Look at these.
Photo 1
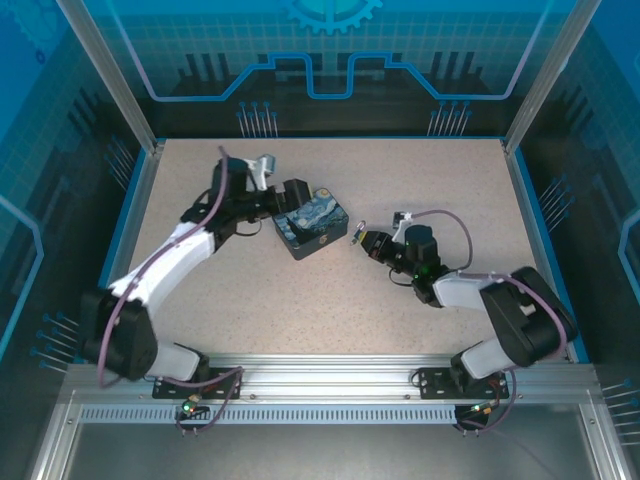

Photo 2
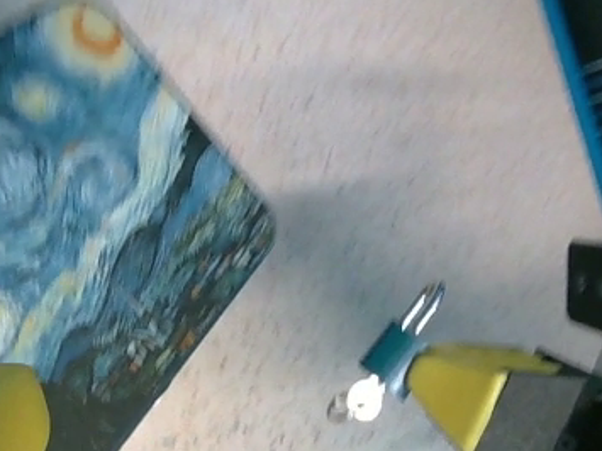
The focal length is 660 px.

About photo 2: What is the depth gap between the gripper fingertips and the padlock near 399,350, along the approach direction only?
Roughly 5.5 inches
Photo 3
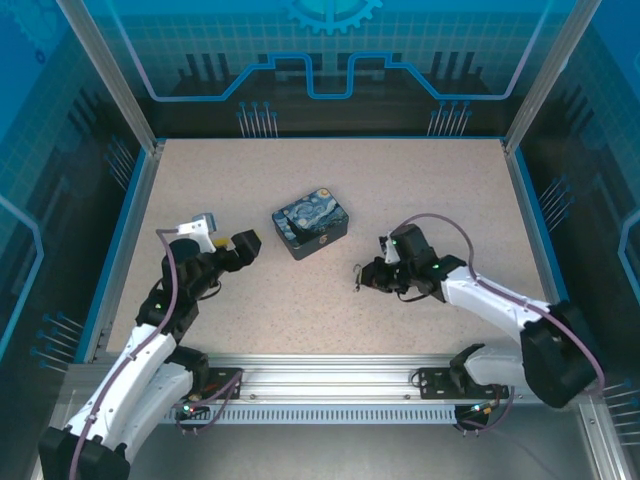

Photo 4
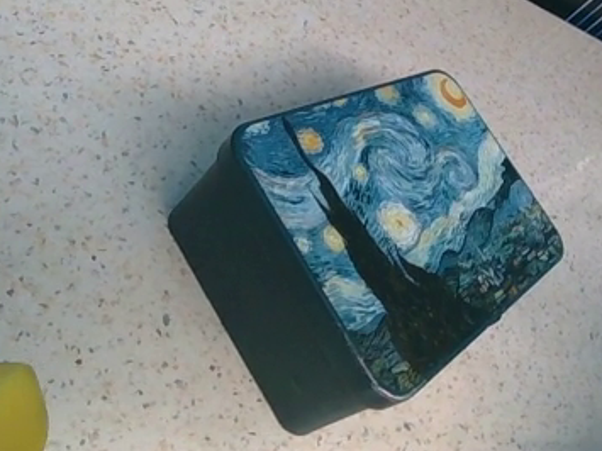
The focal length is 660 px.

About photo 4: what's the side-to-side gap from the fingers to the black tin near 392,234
Right 0.4 inches
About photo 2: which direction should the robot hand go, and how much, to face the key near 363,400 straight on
Left 0.0 inches / down 5.4 inches
